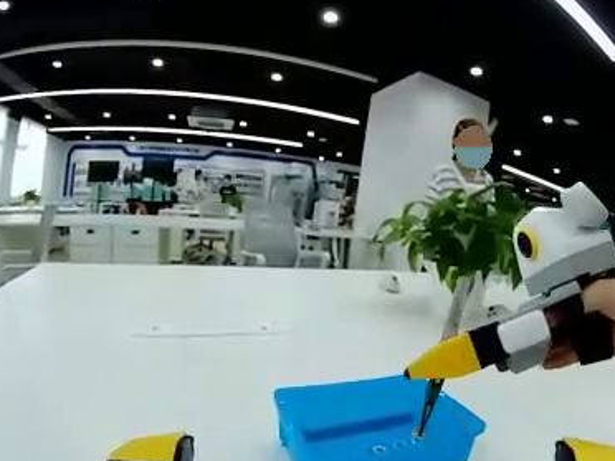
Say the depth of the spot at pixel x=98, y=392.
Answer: Its depth is about 0.33 meters.
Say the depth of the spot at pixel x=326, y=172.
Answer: Its depth is about 5.04 meters.
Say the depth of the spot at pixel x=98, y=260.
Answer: Its depth is about 2.33 meters.
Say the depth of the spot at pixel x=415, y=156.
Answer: Its depth is about 3.10 meters.
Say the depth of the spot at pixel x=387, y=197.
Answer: Its depth is about 3.36 meters.
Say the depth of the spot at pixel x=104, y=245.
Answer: Its depth is about 2.34 meters.
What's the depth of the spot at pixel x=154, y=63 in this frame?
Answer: Around 3.68 meters.
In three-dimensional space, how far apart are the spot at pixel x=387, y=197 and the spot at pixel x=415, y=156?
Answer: Close to 0.50 meters.
